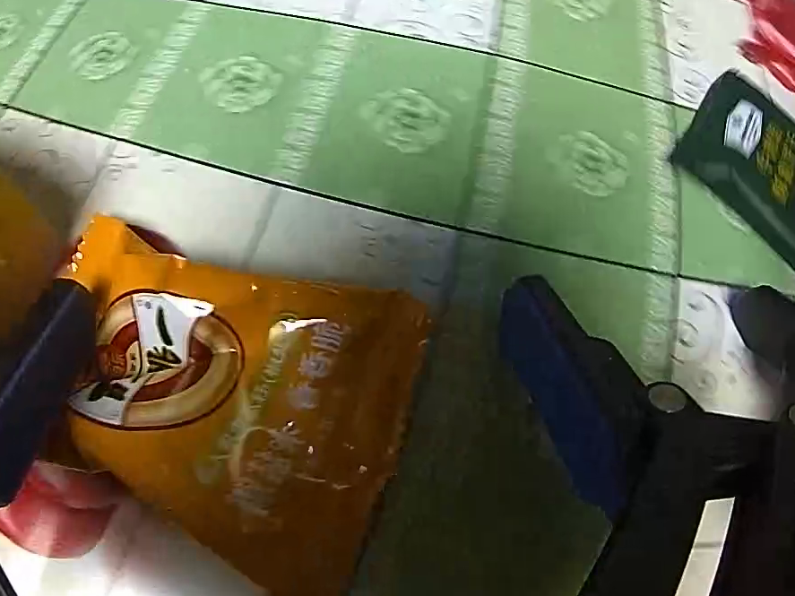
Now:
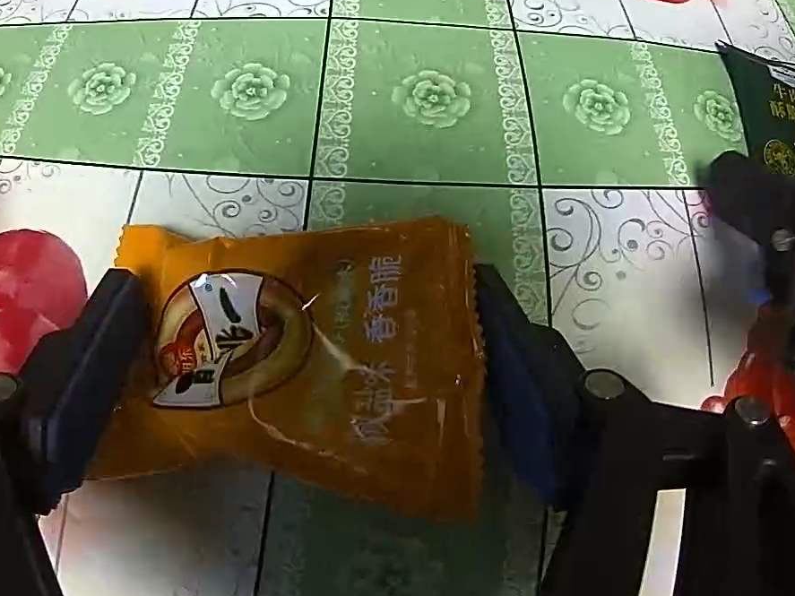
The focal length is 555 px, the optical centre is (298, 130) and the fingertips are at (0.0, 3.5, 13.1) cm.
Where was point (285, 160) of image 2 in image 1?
[435, 204]
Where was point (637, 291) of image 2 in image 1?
[740, 398]
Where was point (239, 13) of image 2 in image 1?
[396, 30]
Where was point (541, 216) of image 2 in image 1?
[674, 307]
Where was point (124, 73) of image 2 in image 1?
[266, 72]
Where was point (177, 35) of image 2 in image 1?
[327, 40]
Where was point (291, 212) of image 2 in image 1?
[436, 263]
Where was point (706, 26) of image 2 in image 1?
out of view
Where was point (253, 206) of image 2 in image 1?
[396, 249]
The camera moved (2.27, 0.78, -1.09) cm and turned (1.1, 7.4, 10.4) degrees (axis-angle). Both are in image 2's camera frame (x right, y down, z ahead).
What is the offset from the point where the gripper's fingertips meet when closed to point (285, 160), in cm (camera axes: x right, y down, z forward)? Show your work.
In image 1: (435, 204)
Lens distortion: small
Corrected for the turn = (435, 204) rotated by (-1.1, -7.4, -10.4) degrees = (373, 194)
Parallax in x = 373 - 285 = 88 px
Pixels from centre = 373 - 298 = 75 px
Depth = (focal length * move right - pixels from centre * move ahead) / parallax = (555 * 2.27 - 75 * (-1.09)) / 88 = (1259.85 - (-81.75)) / 88 = 1341.6 / 88 = 15.2 cm
Right of the camera = (x - centre x) * depth / focal length = (285 - 298) * 15.2 / 555 = -0.4 cm
Down from the camera = (y - centre y) * depth / focal length = (160 - 130) * 15.2 / 555 = 0.8 cm
From the fingertips = (right, down, depth) - fingertips = (-0.4, 0.8, 15.2) - (0.0, 3.5, 13.1) = (-0.4, -2.7, 2.1) cm
Between the fingers? no
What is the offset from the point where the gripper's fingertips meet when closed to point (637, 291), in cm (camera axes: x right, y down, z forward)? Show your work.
In image 1: (740, 398)
Lens distortion: too large to triangulate
Depth: about 11.5 cm
Right of the camera: about 8.5 cm
Down from the camera: about 4.0 cm
From the fingertips = (right, down, depth) - fingertips = (8.5, 4.0, 11.5) - (0.0, 3.5, 13.1) = (8.5, 0.5, -1.6) cm
Between the fingers? no
